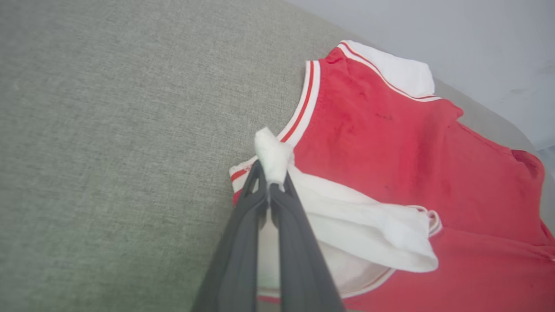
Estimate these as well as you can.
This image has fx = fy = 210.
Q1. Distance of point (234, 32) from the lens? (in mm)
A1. 216

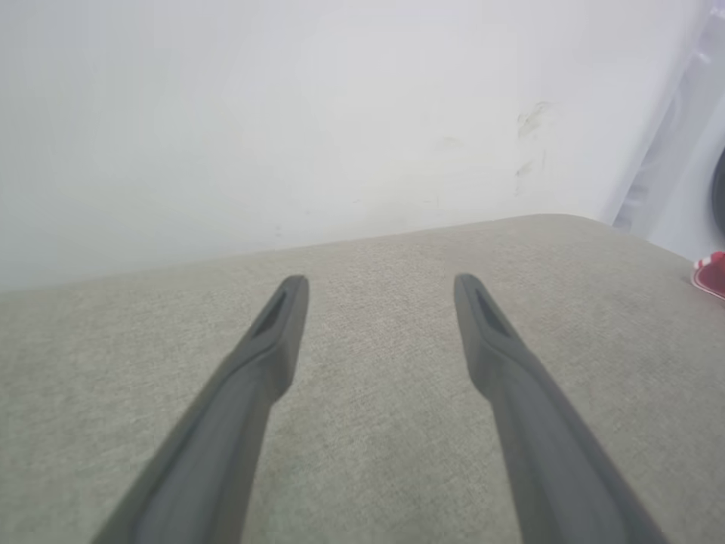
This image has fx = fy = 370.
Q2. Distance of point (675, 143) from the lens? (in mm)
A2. 788

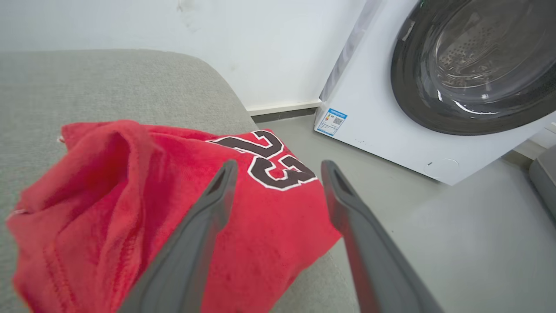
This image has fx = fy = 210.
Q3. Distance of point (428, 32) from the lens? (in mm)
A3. 487

